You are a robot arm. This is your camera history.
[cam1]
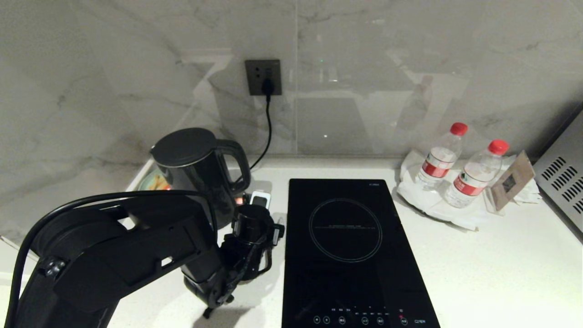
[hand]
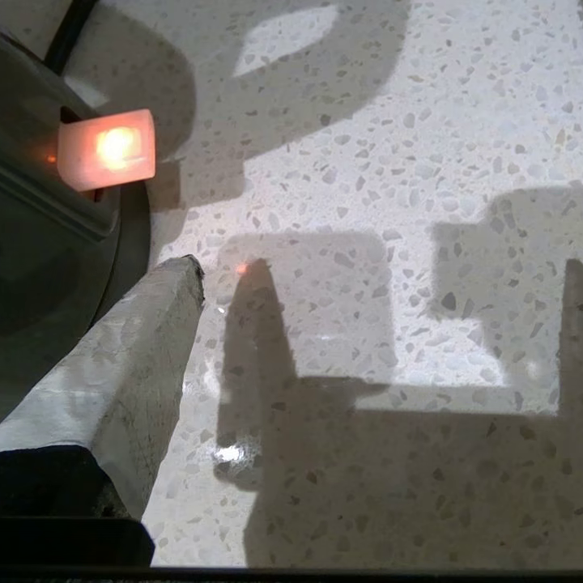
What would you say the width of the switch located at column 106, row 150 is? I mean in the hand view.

23 mm

